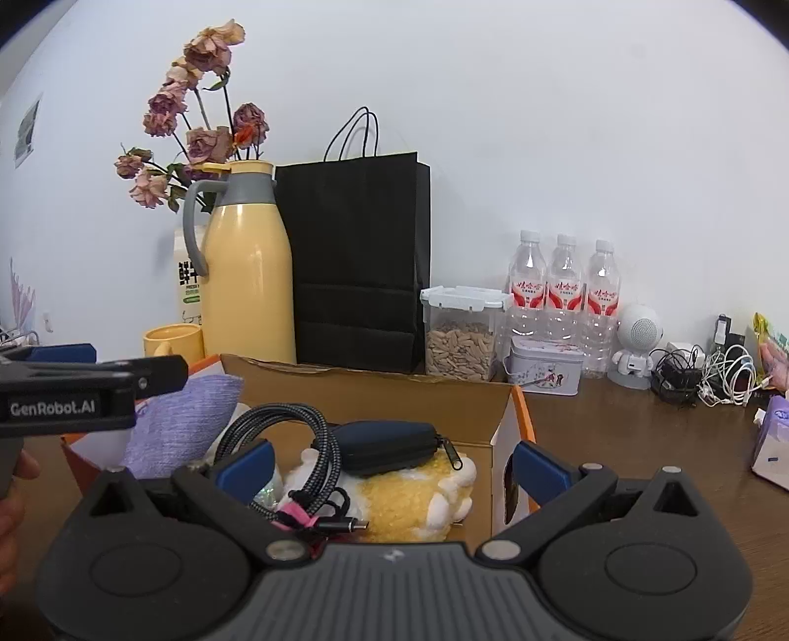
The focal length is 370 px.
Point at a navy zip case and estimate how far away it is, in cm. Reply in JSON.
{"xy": [389, 446], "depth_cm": 22.4}
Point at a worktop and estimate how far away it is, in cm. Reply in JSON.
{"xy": [616, 444], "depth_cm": 35.2}
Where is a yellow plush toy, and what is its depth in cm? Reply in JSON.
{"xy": [409, 498], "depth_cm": 19.8}
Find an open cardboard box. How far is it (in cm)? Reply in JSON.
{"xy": [375, 389], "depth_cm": 36.1}
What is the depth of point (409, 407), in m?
0.360
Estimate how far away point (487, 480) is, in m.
0.300
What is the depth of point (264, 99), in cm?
59.4
